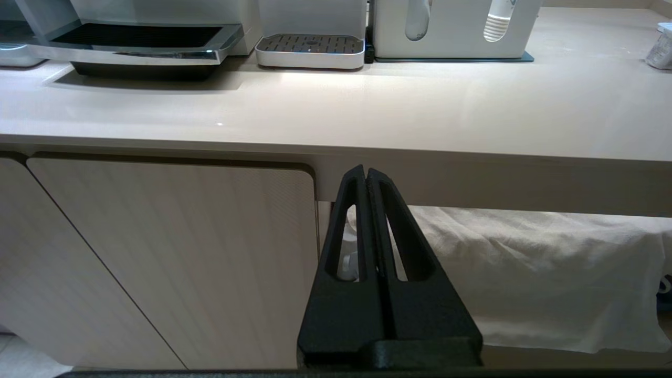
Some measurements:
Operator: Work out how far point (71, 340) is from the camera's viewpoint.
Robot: 925 millimeters
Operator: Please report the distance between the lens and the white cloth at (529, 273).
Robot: 731 millimeters
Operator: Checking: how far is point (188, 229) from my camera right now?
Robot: 542 millimeters
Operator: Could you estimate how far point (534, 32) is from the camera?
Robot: 745 millimeters
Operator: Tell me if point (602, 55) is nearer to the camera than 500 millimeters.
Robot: no
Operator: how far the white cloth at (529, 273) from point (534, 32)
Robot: 527 millimeters
